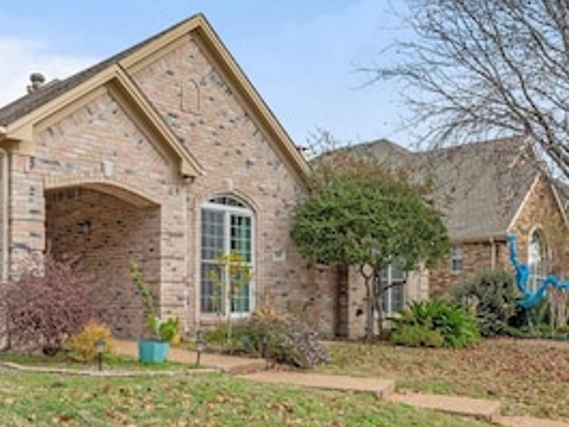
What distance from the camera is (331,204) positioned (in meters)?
14.3

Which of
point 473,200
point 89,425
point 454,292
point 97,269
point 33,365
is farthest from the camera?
point 473,200

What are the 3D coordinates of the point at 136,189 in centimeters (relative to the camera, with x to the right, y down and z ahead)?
(-252, -37, 1123)

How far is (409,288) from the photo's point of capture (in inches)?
714

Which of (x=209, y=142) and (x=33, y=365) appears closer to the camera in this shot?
(x=33, y=365)

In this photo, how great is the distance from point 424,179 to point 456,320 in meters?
3.52

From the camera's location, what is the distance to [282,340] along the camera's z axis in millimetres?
10042

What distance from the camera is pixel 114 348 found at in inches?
378

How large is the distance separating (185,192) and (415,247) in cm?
519

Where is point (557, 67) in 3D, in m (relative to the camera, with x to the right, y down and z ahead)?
(5.20, -2.71, 13.95)

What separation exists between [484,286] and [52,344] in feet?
41.6

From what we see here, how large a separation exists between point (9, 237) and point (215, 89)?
620cm

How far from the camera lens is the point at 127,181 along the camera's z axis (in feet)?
36.6

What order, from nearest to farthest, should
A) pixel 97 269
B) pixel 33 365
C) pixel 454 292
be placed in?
pixel 33 365 < pixel 97 269 < pixel 454 292

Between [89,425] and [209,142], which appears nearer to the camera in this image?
[89,425]

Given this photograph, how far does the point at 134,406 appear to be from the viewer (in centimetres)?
602

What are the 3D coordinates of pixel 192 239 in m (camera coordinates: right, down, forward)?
(-1.85, 0.54, 13.11)

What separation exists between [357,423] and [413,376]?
4.02 meters

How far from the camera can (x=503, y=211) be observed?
72.9 ft

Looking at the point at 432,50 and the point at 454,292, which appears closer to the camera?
the point at 432,50

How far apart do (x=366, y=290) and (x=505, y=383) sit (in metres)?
6.35

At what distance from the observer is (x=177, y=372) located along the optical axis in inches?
316

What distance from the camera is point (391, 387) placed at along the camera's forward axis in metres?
8.53
